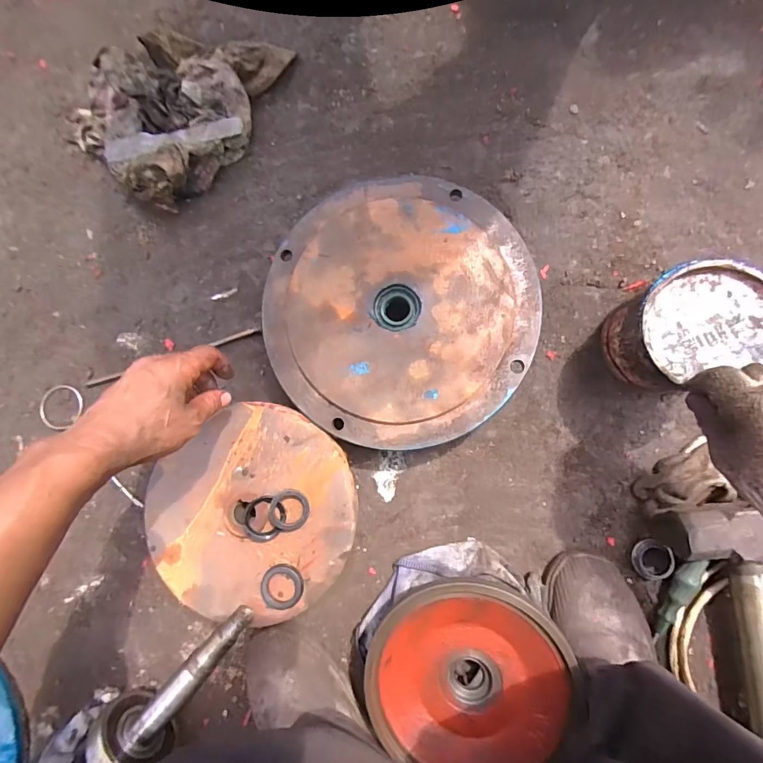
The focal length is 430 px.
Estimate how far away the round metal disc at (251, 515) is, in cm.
46.7
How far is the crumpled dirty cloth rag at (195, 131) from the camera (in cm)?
54.0
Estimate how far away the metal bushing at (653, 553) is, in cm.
46.7
